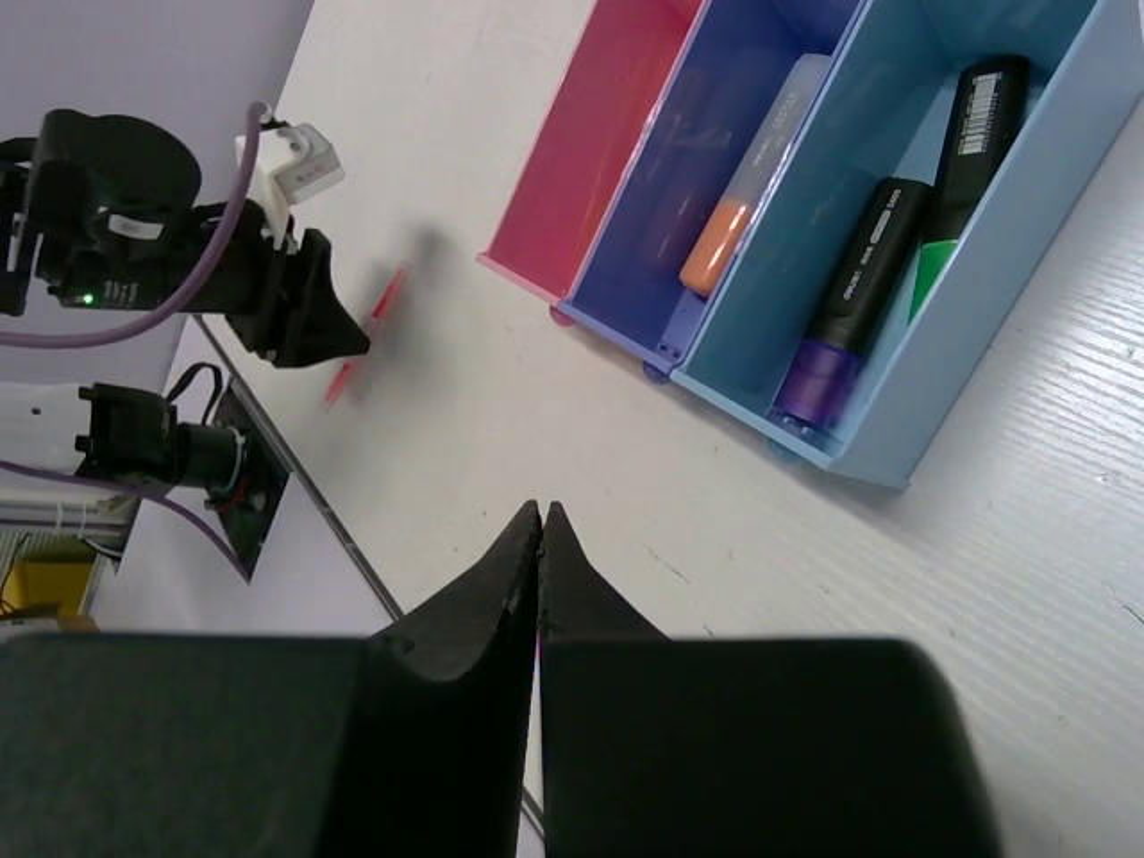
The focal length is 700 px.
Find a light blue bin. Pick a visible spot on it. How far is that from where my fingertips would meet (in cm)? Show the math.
Where the fingertips would meet: pixel (542, 517), depth ≈ 14.9 cm
Light blue bin: pixel (876, 124), depth ≈ 27.3 cm
Ahead = object depth − fingertip depth = 27.3 − 14.9 = 12.4 cm
Right of the fingertips ≈ 12.6 cm
Down from the fingertips ≈ -14.1 cm
Straight-line distance = √(ahead² + right² + down²) = √(12.4² + 12.6² + (-14.1)²) = 22.6 cm
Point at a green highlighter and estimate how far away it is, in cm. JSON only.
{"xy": [991, 99], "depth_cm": 25.9}
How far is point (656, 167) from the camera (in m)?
0.312
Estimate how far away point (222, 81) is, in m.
0.790
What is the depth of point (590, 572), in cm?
10.5
